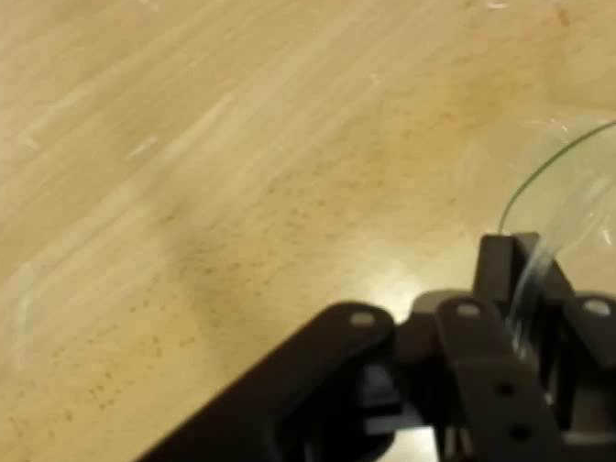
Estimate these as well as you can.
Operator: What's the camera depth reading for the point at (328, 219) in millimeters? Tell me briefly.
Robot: Estimated at 329 mm.
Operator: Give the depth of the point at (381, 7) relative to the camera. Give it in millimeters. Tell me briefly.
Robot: Close to 290 mm.
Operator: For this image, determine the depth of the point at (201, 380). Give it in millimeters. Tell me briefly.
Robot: It's about 364 mm away.
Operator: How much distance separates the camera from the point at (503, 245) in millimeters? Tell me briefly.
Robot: I'd say 154 mm.
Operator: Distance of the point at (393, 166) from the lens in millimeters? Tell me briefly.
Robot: Its depth is about 319 mm.
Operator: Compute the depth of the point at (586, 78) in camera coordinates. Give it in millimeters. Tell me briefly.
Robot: It's roughly 306 mm from the lens.
